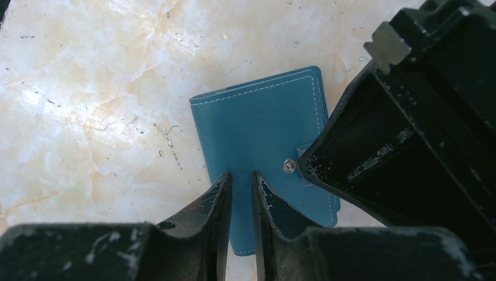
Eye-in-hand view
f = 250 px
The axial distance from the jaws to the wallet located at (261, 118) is 24 mm.
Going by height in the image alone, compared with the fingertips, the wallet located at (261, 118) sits higher.
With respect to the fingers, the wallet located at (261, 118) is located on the right.
